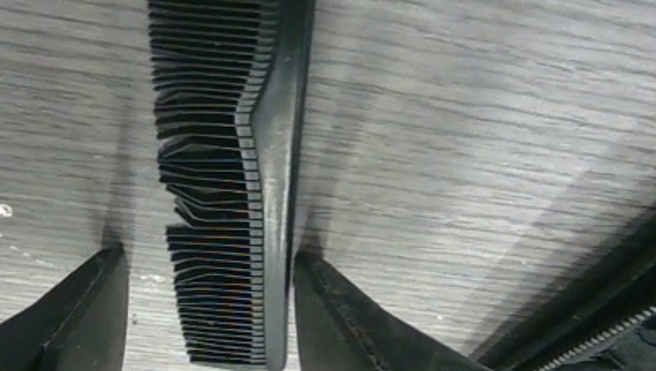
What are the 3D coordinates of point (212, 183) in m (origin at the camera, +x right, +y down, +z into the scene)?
(-0.021, 0.000, 0.125)

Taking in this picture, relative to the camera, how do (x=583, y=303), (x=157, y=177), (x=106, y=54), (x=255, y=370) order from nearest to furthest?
1. (x=106, y=54)
2. (x=157, y=177)
3. (x=583, y=303)
4. (x=255, y=370)

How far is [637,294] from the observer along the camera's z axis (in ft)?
0.480

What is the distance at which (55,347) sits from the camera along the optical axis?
87 millimetres

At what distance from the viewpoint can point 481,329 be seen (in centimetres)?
17.3

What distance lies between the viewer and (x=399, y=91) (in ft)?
0.381

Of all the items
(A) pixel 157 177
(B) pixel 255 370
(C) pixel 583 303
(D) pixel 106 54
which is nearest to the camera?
(D) pixel 106 54

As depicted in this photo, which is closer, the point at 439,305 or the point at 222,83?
the point at 222,83

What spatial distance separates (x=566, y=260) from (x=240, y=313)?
0.228ft

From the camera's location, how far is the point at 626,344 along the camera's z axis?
0.158m

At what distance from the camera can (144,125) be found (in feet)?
0.383

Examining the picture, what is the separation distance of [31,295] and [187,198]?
0.052 m

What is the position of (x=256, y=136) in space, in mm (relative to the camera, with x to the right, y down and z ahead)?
(-12, -8, 116)

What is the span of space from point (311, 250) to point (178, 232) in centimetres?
2.8

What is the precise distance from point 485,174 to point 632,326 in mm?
49

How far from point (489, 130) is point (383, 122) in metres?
0.018

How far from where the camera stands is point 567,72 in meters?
0.116

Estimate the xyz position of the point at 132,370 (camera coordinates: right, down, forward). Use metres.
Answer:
(-0.052, 0.049, 0.179)

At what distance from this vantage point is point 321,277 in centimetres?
12.6

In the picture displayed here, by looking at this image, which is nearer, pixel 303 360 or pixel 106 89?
pixel 106 89

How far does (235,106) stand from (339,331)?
1.53 inches

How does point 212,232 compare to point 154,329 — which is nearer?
point 212,232

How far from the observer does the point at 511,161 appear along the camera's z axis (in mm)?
130
